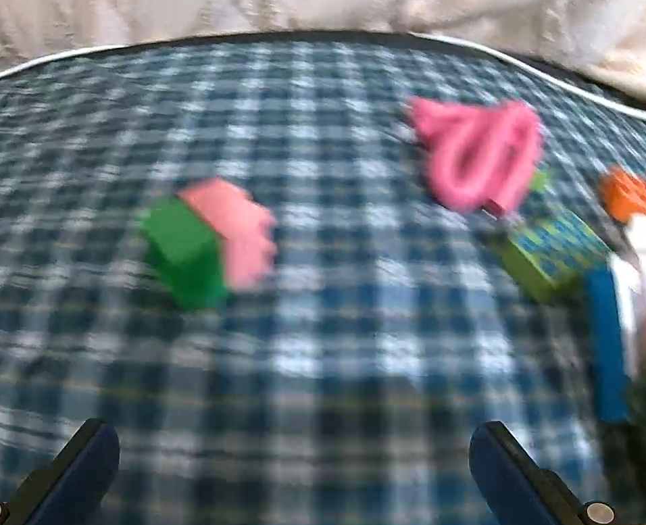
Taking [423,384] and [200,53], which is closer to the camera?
[423,384]

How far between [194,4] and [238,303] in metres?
0.36

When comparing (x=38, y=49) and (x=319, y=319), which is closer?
(x=319, y=319)

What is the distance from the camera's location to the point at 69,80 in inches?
12.45

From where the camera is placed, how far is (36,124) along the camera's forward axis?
0.26 metres

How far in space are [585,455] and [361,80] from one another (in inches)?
11.55

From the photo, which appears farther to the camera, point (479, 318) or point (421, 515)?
point (479, 318)

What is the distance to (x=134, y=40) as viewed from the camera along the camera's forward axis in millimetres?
383

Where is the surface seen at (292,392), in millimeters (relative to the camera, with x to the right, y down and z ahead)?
(-10, 44, 137)

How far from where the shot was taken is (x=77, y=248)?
0.17 m

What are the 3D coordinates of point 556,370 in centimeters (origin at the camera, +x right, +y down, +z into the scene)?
(9.7, 4.2, 14.8)

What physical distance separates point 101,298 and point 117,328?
0.062 feet

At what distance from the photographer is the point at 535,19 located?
1.133 ft

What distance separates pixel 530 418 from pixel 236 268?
125mm

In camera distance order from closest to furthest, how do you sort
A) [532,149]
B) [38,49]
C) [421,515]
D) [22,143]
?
[421,515] < [532,149] < [22,143] < [38,49]

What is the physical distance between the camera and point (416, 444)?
0.415 feet

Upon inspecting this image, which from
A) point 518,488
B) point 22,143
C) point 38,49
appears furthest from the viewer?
point 38,49

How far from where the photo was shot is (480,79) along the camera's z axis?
0.35 meters

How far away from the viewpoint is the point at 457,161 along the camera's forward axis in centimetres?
20.6

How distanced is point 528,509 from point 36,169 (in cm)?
29.8

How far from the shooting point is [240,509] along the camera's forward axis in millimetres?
109

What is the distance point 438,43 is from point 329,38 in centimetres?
11.9

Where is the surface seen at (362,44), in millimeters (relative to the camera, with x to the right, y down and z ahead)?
(42, -217, 373)
